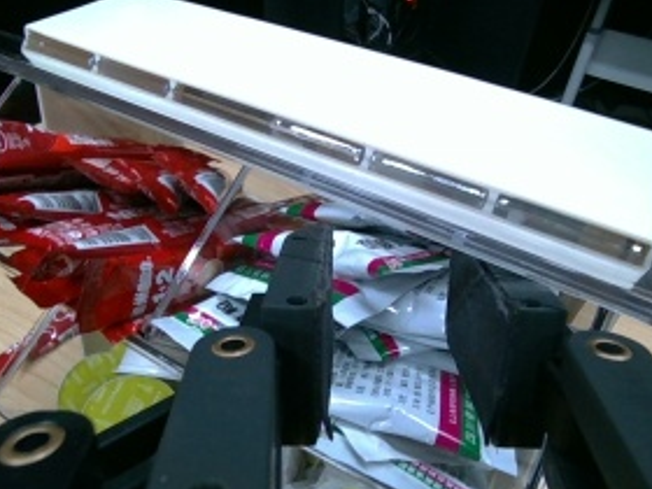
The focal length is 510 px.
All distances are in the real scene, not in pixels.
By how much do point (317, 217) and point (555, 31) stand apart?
1860 mm

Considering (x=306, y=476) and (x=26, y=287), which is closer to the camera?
(x=26, y=287)

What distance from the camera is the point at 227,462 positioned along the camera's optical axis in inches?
2.03

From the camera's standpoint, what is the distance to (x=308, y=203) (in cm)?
20.3

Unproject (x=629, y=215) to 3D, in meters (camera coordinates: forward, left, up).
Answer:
(0.141, -0.088, 0.008)

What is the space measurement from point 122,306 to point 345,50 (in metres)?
0.137

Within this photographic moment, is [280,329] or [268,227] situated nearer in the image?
[280,329]

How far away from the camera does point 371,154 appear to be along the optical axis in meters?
0.168

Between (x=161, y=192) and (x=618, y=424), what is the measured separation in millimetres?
160

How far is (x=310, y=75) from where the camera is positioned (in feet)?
0.659

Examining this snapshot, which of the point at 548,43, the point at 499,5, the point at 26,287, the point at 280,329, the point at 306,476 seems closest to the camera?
the point at 280,329

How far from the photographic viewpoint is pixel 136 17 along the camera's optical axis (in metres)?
0.243

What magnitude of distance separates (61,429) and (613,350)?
0.232 ft

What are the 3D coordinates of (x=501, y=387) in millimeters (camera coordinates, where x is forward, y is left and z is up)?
(76, -27, -22)

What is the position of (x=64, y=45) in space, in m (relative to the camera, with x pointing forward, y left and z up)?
(0.225, 0.113, 0.086)

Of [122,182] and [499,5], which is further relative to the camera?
[499,5]

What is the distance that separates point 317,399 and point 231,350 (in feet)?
0.054

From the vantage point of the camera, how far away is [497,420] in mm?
78

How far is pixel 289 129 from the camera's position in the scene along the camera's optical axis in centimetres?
18.2

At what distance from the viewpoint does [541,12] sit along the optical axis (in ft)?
4.496

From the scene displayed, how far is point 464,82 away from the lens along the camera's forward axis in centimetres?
19.9

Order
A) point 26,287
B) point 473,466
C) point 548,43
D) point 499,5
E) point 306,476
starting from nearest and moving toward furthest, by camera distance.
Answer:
point 473,466 → point 26,287 → point 306,476 → point 499,5 → point 548,43

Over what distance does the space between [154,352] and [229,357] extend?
0.118 metres
